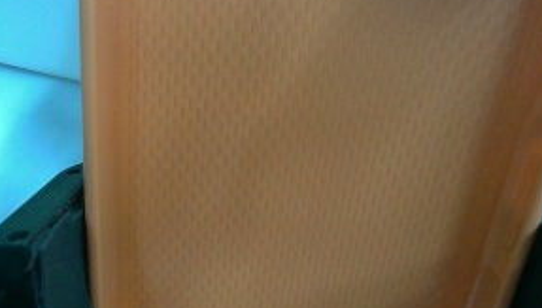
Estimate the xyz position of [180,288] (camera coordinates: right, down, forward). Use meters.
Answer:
(-0.019, 0.028, 0.085)

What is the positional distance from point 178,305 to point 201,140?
0.037m

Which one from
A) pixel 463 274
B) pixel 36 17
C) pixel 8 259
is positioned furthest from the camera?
pixel 36 17

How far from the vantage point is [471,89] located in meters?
0.074

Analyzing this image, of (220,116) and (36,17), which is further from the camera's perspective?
(36,17)

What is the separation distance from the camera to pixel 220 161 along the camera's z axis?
78mm

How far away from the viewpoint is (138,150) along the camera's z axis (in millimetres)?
75

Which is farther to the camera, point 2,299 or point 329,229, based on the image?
point 329,229

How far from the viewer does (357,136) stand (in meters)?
0.077

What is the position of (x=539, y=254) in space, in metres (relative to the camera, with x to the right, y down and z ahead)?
(0.045, 0.017, 0.072)

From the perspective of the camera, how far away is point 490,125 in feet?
0.245

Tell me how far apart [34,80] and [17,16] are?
40 mm

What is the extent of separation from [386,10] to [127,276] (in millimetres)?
71

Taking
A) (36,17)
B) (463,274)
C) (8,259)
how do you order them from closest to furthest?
(8,259) → (463,274) → (36,17)

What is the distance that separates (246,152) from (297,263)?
1.01 inches

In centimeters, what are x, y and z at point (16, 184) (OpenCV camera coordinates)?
(-11.9, 1.4, 18.2)

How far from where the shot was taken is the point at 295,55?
7.4 cm

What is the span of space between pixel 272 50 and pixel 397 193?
35 millimetres

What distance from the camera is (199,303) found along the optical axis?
8.6cm

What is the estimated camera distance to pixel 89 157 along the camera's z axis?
0.224 feet

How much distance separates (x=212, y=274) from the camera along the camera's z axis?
8.5cm

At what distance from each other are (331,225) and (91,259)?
47mm
